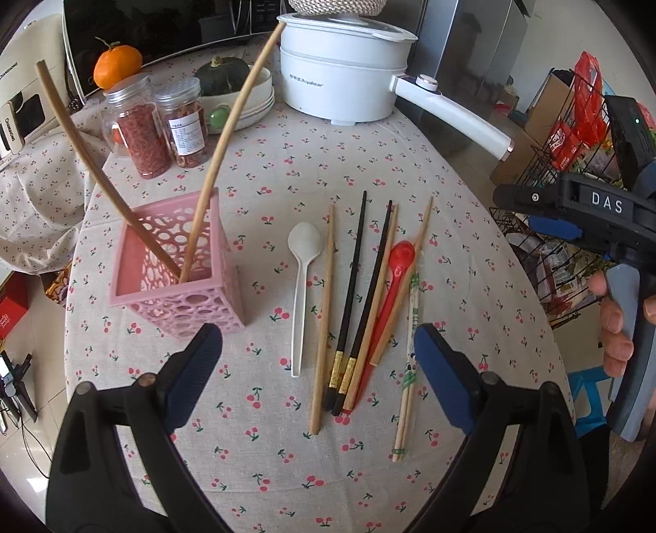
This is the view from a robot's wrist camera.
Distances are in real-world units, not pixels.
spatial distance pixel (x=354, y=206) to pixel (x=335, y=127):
17.9 cm
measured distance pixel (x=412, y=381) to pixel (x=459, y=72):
67.1 cm
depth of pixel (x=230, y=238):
25.6 cm
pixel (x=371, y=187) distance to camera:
31.3 cm
